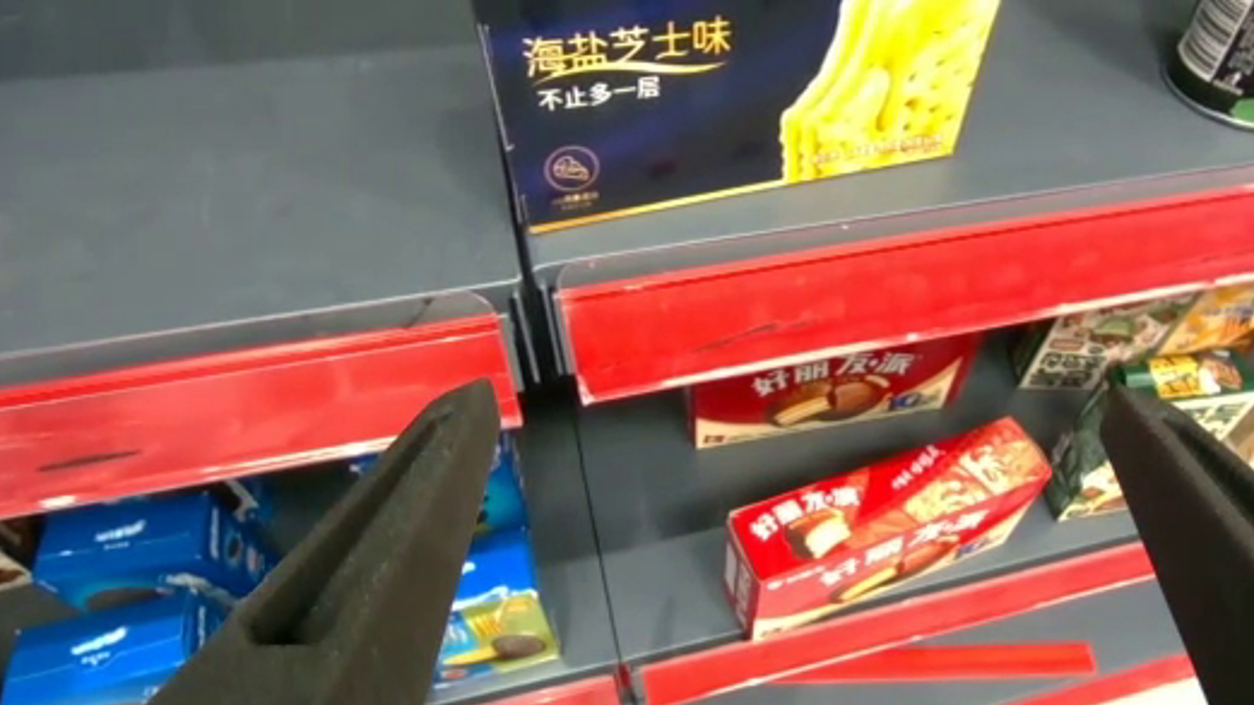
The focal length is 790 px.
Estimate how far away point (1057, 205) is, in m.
0.302
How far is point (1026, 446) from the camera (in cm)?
60.0
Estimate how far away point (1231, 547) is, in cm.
8.9
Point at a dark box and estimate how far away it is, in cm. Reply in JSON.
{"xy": [732, 97], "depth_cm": 25.9}
